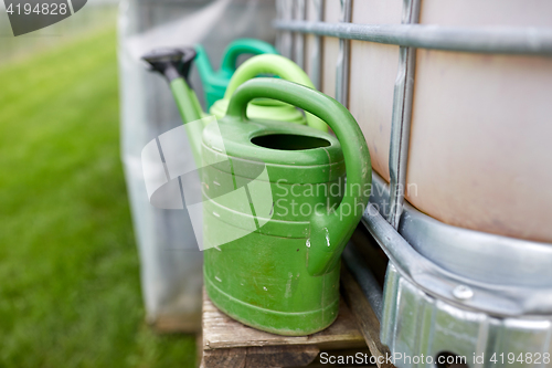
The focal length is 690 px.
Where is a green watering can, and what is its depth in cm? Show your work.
Pixel: (275, 202)
Edge pixels: (253, 81), (299, 335)
Apparent size = sqrt((299 - 253)^2 + (335 - 81)^2) = 258 px
Actual size ≈ 37.1 cm
Distance from the camera = focal length * actual size / apparent size = 690 * 37.1 / 258 = 99.2 cm
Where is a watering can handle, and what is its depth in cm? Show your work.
Pixel: (354, 161)
Edge pixels: (288, 82), (348, 239)
Apparent size = sqrt((348 - 288)^2 + (239 - 82)^2) = 168 px
Actual size ≈ 22.9 cm
Distance from the camera = focal length * actual size / apparent size = 690 * 22.9 / 168 = 94.1 cm
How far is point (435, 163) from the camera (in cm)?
85.1
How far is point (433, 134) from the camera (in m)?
0.850
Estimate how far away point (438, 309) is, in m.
0.820
